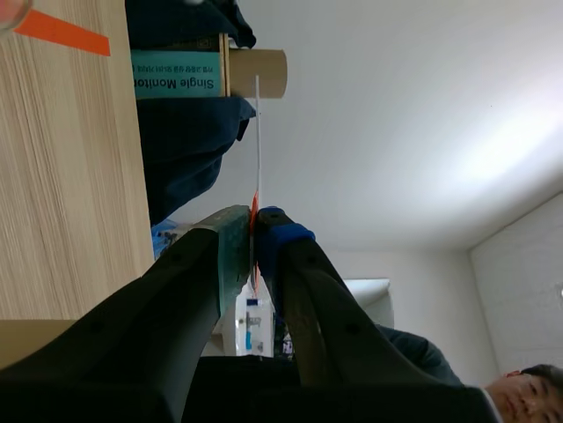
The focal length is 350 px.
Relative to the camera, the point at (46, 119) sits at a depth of 0.27 m.
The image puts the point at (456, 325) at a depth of 2.39 m.
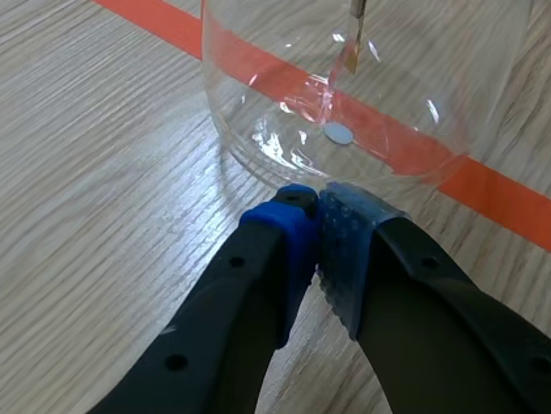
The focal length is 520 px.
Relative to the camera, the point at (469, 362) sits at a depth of 0.09 m.
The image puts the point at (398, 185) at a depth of 0.17 m.
